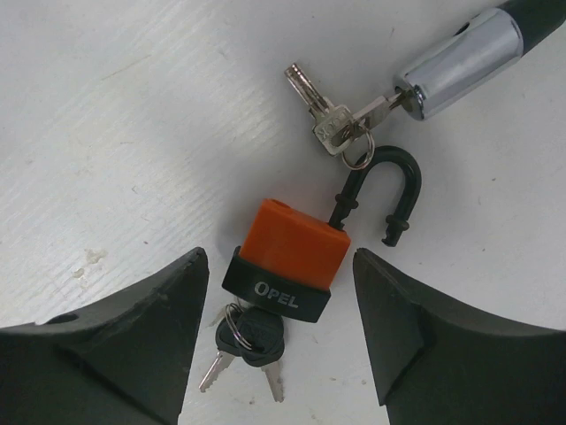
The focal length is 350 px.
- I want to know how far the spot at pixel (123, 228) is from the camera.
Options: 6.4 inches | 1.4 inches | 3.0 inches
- 6.4 inches
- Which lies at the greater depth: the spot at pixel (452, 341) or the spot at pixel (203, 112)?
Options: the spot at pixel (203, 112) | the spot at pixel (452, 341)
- the spot at pixel (203, 112)
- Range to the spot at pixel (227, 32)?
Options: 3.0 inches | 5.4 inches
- 5.4 inches
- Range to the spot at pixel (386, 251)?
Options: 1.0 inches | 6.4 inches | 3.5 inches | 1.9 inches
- 6.4 inches
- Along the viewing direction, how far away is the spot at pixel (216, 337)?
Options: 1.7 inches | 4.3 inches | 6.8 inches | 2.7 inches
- 6.8 inches
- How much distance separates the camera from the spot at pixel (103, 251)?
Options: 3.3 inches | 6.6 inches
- 6.6 inches
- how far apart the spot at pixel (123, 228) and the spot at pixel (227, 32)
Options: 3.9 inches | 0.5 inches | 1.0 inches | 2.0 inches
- 3.9 inches
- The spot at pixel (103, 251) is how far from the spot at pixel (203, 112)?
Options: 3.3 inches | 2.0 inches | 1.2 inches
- 3.3 inches
